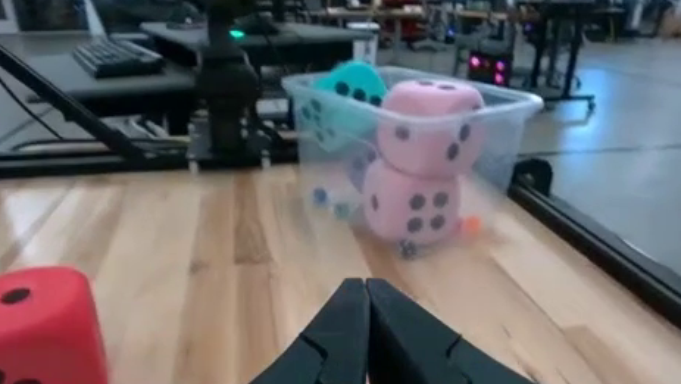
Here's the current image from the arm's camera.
Estimate the camera's range to the spot at [236, 143]. Use a full sentence.
Seen from the camera, the spot at [236, 143] lies at a depth of 28.5 inches.
How far away does the spot at [469, 208] sit from the point where this was shot? Use a full sentence.
Measured from the camera, the spot at [469, 208] is 20.4 inches away.
Let me know the depth of the spot at [472, 146]. Use a full sentence.
The spot at [472, 146] lies at roughly 18.2 inches from the camera.
In this image, is the spot at [642, 99] over 82 inches away from the camera? (yes/no)
Yes
Which has more distance from the camera: the spot at [137, 56] or the spot at [430, 6]? Use a full sentence.
Comparing the spot at [430, 6] with the spot at [137, 56], the object at greater depth is the spot at [430, 6].
Where along the depth axis is the spot at [611, 192], counting from the camera? Use a full sentence.
The spot at [611, 192] appears at a camera distance of 113.0 inches.
